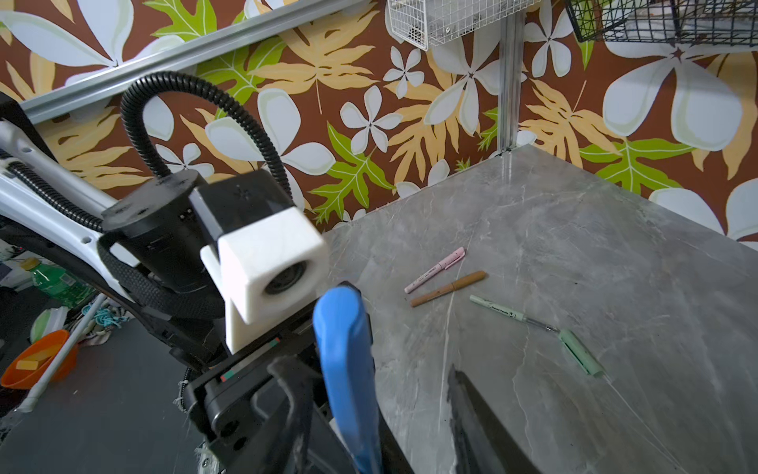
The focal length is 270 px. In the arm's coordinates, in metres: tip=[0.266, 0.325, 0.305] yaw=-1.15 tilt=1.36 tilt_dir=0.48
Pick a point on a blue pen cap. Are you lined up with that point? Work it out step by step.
Blue pen cap: pixel (333, 334)
Spot straight below the gripper: (375, 388)
Offset right in the image: about 0.001 m
Offset up in the image: about -0.007 m, after correcting for the viewing angle (in raw pixels, the point is above the landing spot)
Image right, in the arm's axes = (cos(yaw), sin(yaw)) = (cos(-1.15), sin(-1.15)) = (0.408, -0.913)
Image up, in the arm's axes = (-sin(yaw), cos(yaw)) = (0.913, 0.408)
Move = offset right * image right + offset up * image up = 0.001 * (0.408, -0.913) + (-0.007) * (0.913, 0.408) = (-0.006, -0.004) m
Goal = tip + move = (0.266, 0.325) + (-0.006, -0.004) = (0.260, 0.321) m
Length of the move = sqrt((-0.006)^2 + (-0.004)^2) = 0.007 m
Lined up (within 0.02 m)? 0.007 < 0.02, so yes
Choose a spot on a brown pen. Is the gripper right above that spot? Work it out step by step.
Brown pen: pixel (477, 275)
Spot straight below the gripper: (375, 388)
Offset right in the image: about 0.110 m
Offset up in the image: about 0.272 m
Image right, in the arm's axes = (cos(yaw), sin(yaw)) = (cos(-1.15), sin(-1.15)) = (0.408, -0.913)
Image up, in the arm's axes = (-sin(yaw), cos(yaw)) = (0.913, 0.408)
Move = offset right * image right + offset up * image up = 0.110 * (0.408, -0.913) + 0.272 * (0.913, 0.408) = (0.293, 0.011) m
Goal = tip + move = (0.266, 0.325) + (0.293, 0.011) = (0.559, 0.336) m
Length of the move = sqrt(0.293^2 + 0.011^2) = 0.293 m
Lined up (within 0.02 m)? 0.293 >= 0.02, so no
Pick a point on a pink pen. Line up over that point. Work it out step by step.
Pink pen: pixel (459, 254)
Spot straight below the gripper: (375, 388)
Offset right in the image: about 0.092 m
Offset up in the image: about 0.327 m
Image right, in the arm's axes = (cos(yaw), sin(yaw)) = (cos(-1.15), sin(-1.15)) = (0.408, -0.913)
Image up, in the arm's axes = (-sin(yaw), cos(yaw)) = (0.913, 0.408)
Move = offset right * image right + offset up * image up = 0.092 * (0.408, -0.913) + 0.327 * (0.913, 0.408) = (0.336, 0.049) m
Goal = tip + move = (0.266, 0.325) + (0.336, 0.049) = (0.602, 0.374) m
Length of the move = sqrt(0.336^2 + 0.049^2) = 0.340 m
Lined up before the move (within 0.02 m)? 0.340 >= 0.02, so no
